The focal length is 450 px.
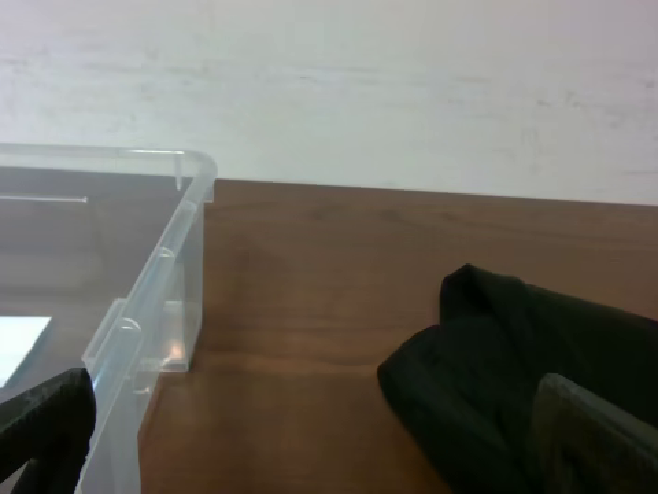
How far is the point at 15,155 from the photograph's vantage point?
0.307 m

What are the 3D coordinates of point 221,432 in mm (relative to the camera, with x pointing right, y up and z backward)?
(-68, -117, -278)

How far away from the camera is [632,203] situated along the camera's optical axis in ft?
2.040

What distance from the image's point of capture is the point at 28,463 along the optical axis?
0.264ft

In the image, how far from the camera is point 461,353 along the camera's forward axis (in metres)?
0.288

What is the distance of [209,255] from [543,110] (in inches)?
17.23

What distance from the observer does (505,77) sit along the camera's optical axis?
53.4 centimetres

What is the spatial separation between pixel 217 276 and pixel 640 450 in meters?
0.387

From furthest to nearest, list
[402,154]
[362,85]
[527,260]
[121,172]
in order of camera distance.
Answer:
1. [402,154]
2. [362,85]
3. [527,260]
4. [121,172]

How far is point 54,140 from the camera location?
56.6 centimetres

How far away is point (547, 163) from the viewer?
23.26 inches

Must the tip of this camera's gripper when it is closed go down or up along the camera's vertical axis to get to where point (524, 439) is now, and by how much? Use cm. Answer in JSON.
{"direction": "down", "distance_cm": 7.0}

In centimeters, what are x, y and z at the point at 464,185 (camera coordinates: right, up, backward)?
(18.2, 8.2, -60.7)

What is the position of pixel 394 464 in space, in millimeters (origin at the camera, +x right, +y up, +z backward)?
(39, -131, -270)

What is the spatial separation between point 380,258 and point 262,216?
15.5 cm

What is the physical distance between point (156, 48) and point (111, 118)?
0.110m

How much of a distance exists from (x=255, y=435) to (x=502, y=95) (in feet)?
1.566

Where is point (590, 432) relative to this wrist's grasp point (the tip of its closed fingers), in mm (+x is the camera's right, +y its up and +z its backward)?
(48, 3, 19)

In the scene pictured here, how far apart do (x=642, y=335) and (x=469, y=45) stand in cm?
36.1

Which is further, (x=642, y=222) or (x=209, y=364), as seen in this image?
(x=642, y=222)

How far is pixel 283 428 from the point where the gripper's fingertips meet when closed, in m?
0.209

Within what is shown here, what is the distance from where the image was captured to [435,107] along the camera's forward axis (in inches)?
21.67

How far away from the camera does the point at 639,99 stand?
1.800 ft

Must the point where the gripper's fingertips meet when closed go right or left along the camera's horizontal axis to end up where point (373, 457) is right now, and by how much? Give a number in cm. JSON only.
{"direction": "right", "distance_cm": 3.1}

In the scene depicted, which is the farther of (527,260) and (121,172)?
(527,260)

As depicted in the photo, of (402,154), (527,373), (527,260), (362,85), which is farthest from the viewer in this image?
(402,154)
